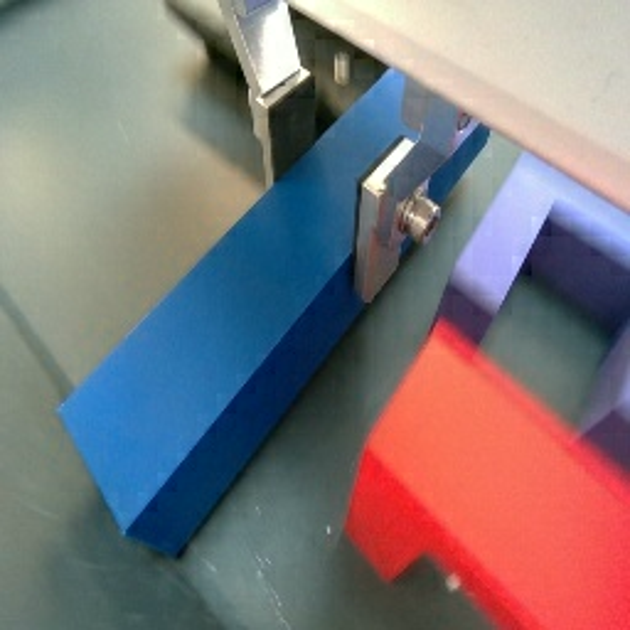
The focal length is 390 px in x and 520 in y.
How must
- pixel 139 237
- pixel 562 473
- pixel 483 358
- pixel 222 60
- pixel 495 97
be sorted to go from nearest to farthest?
1. pixel 495 97
2. pixel 562 473
3. pixel 483 358
4. pixel 139 237
5. pixel 222 60

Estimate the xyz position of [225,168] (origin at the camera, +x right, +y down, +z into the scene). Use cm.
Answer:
(-4.7, -6.2, 21.6)

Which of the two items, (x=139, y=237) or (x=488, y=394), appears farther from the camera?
(x=139, y=237)

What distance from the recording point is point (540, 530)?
0.073 metres

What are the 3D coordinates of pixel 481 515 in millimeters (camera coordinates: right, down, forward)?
(34, 29, 74)

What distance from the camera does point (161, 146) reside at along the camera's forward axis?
22.4cm

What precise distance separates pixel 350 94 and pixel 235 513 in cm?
18.8

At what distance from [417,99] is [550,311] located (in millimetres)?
116

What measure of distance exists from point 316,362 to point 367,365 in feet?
0.099

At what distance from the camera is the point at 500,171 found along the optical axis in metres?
0.214

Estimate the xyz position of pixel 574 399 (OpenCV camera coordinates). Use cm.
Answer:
(11.0, 2.6, 15.7)

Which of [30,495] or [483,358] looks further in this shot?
[483,358]

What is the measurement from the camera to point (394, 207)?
0.366 feet

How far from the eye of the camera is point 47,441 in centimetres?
13.2

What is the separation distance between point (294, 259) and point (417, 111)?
0.049 meters

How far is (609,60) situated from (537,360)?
0.453ft

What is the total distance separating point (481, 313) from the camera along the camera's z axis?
0.480 ft

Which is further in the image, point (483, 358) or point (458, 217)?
point (458, 217)

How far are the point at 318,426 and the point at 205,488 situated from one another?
1.98 inches

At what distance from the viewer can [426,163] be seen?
10.8 cm

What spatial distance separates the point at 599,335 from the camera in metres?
0.169

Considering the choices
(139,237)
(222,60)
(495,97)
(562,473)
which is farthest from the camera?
(222,60)

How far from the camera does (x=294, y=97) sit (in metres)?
0.131
